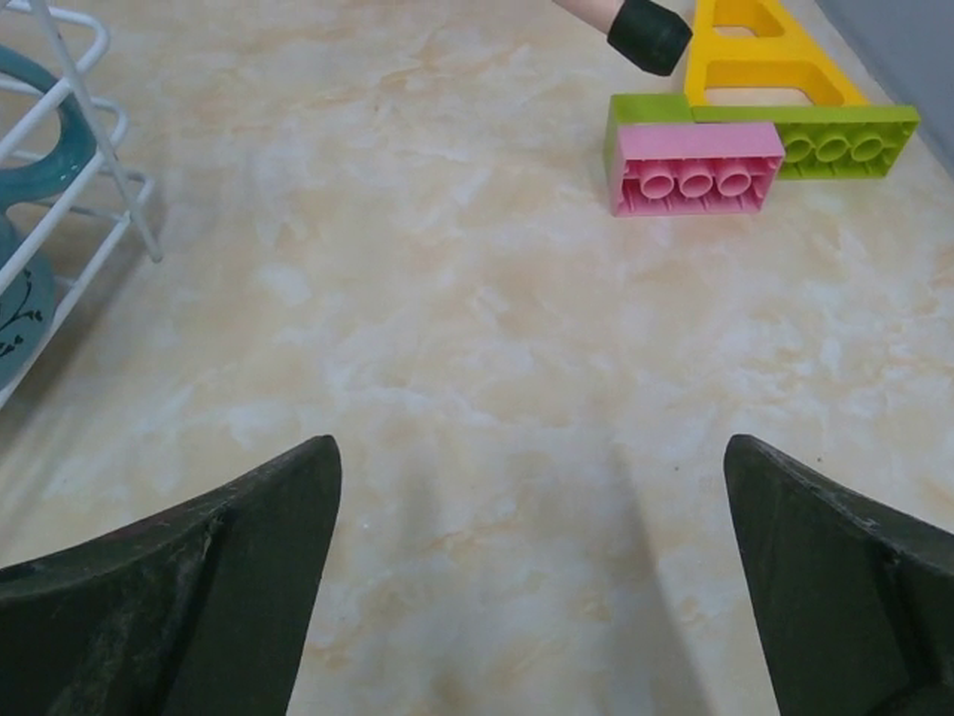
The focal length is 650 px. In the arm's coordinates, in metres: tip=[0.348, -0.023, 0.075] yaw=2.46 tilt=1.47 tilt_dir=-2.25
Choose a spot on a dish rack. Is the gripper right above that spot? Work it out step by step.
Dish rack: at (5, 149)
Where the gripper would land: (533, 540)
Offset right in the picture ≈ -0.141 m
Offset up in the picture ≈ 0.074 m
Picture right, in the arm's axes = (cos(yaw), sin(yaw)) = (cos(2.46), sin(2.46)) = (-0.777, 0.630)
Picture up, in the arm's axes = (-sin(yaw), cos(yaw)) = (-0.630, -0.777)
Move = offset right × picture right + offset up × picture up = -0.141 × (-0.777, 0.630) + 0.074 × (-0.630, -0.777) = (0.063, -0.146) m
Goal = tip + move = (0.348, -0.023) + (0.063, -0.146) = (0.411, -0.169) m
Length of the move = √(0.063² + (-0.146)²) = 0.159 m
Lined up (within 0.02 m)? 0.159 ≥ 0.02, so no
